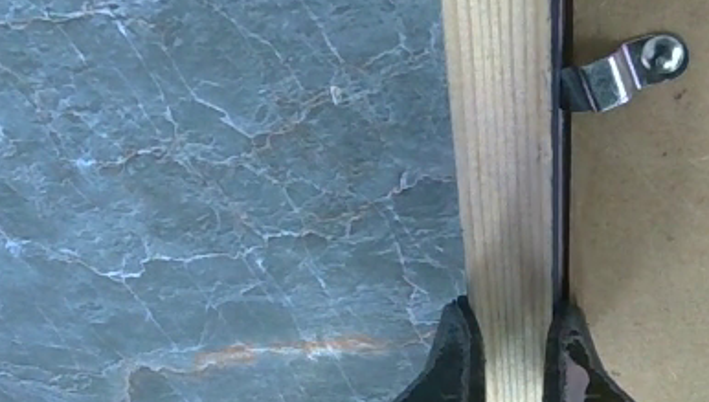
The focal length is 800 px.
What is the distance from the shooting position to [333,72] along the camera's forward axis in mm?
141

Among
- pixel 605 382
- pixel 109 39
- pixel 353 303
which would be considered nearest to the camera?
pixel 605 382

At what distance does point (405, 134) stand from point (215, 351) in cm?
8.7

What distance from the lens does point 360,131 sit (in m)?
0.147

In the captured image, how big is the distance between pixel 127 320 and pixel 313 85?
0.092m

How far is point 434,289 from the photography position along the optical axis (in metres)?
0.164

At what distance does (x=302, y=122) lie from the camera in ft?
0.494

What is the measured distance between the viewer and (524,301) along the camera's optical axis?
0.413 ft

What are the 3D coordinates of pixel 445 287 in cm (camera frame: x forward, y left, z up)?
(16.3, -1.9, -1.8)

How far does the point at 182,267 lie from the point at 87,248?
2.3cm

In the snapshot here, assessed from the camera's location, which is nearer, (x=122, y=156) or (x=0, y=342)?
(x=122, y=156)

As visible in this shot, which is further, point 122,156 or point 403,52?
point 122,156

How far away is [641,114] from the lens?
0.121 metres

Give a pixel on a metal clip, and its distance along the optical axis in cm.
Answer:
(623, 74), 11.6 cm

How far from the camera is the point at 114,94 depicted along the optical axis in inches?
6.41

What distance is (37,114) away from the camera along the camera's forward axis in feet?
0.570

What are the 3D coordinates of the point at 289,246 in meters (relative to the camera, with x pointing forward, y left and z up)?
(0.172, 0.013, -0.010)

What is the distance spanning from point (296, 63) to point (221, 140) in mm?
26
